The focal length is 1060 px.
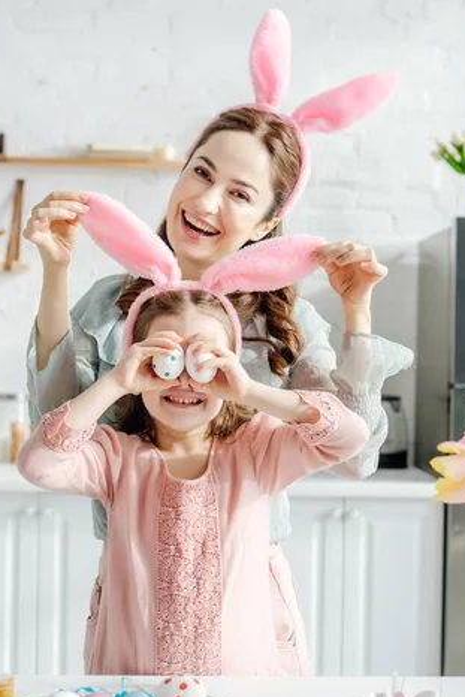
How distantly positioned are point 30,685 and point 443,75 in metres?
2.85

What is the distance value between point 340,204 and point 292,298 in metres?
2.00

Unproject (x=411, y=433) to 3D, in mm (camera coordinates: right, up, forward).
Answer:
(613, -289, 3647)

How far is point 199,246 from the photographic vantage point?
1.57m

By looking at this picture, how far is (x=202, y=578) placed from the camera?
146cm

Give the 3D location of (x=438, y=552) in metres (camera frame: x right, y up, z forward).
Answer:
(0.60, -0.60, 3.12)

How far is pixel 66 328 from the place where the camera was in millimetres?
1552

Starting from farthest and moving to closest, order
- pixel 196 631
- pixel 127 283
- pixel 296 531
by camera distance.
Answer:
1. pixel 296 531
2. pixel 127 283
3. pixel 196 631

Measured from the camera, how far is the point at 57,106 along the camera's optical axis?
11.6 ft

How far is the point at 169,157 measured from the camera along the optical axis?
11.4 ft

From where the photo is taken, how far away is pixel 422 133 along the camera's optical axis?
3641mm

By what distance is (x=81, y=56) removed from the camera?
355cm

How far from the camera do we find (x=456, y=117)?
3.65 metres

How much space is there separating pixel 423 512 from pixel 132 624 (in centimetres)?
181

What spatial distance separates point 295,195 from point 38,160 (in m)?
1.99

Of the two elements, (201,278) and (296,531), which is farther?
(296,531)

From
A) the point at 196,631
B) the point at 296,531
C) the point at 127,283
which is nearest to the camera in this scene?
the point at 196,631

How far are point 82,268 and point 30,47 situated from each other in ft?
2.48

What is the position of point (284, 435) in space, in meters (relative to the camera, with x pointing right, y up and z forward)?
(0.07, -0.13, 1.52)

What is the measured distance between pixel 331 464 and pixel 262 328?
267 mm

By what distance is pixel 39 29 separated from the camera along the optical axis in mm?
3537

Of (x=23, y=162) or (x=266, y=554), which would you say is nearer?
(x=266, y=554)

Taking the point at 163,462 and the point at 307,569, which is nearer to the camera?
the point at 163,462
